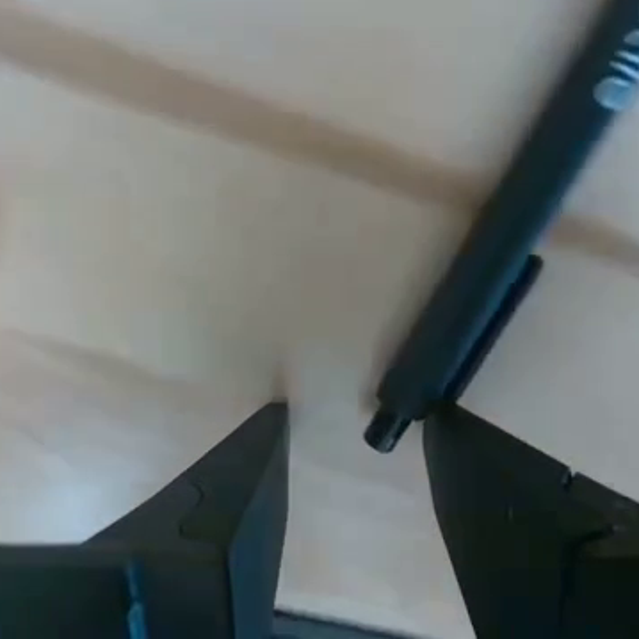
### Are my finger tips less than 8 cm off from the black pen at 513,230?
yes

